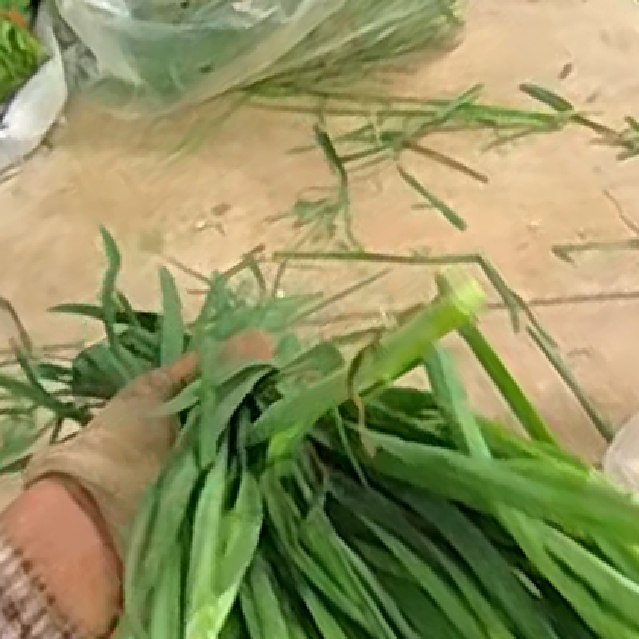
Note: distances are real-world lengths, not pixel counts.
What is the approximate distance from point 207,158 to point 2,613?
1.010 metres

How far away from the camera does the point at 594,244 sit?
121.3 cm

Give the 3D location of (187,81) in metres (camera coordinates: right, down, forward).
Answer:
(-0.160, -0.289, 1.369)

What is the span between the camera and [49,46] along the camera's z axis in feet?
4.673

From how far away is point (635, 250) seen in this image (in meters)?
1.201

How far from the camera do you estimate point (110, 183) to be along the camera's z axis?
133.1 centimetres

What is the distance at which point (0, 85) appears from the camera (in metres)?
1.438

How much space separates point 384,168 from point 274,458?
39.31 inches

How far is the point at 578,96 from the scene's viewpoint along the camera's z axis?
1.404 metres

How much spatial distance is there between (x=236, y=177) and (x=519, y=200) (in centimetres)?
32.2

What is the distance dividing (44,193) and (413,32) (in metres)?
0.504

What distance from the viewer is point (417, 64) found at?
4.765 ft

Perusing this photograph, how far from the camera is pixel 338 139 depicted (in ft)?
4.403

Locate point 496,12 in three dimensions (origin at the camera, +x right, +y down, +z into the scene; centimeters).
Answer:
(24.4, -42.2, 154.9)

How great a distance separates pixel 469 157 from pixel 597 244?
0.195 meters

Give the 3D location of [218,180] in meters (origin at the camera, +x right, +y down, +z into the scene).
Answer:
(-0.117, -0.161, 1.311)

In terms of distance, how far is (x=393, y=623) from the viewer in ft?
0.977

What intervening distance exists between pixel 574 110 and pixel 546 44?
0.508 ft
